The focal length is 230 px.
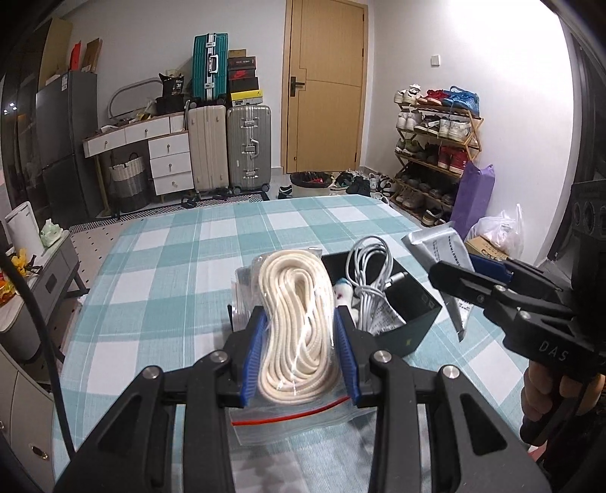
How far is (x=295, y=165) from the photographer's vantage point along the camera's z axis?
2.408 metres

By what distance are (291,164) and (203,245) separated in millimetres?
2187

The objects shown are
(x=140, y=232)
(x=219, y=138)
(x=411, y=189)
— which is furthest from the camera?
(x=411, y=189)

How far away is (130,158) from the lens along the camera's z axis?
1.608 m

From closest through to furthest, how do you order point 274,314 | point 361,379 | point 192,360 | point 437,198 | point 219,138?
point 361,379, point 274,314, point 192,360, point 437,198, point 219,138

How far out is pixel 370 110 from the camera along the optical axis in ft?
7.285

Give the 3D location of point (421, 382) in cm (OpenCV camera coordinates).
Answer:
(4.3, 4.7, 6.7)

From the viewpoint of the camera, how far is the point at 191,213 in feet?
1.714

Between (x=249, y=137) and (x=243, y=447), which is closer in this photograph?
(x=243, y=447)

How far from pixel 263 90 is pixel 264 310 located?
236.7cm

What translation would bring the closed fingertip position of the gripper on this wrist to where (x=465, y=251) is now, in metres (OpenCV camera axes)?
(0.129, -0.035, 0.020)

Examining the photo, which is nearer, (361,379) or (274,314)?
(361,379)

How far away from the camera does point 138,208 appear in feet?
5.294

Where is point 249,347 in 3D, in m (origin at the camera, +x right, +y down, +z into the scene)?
(-0.021, 0.038, 0.086)

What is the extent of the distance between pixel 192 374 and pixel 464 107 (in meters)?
1.630

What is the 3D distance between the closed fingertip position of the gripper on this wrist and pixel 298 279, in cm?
2.0

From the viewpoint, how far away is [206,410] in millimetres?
52

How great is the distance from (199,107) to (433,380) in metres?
1.988

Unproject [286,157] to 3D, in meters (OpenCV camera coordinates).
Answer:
(-0.163, -0.998, 2.321)

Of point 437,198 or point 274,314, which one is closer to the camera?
point 274,314

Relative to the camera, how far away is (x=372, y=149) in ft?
7.865

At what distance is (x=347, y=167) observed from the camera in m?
2.600

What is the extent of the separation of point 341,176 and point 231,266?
6.069 feet

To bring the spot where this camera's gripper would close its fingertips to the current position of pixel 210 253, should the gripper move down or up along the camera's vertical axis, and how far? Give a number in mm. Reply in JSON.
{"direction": "up", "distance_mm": 33}

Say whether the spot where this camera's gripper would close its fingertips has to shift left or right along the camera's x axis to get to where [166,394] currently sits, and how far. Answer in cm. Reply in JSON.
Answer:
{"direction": "left", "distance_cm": 4.7}

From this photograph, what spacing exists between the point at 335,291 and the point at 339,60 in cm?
264.4

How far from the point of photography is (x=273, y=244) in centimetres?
41.8
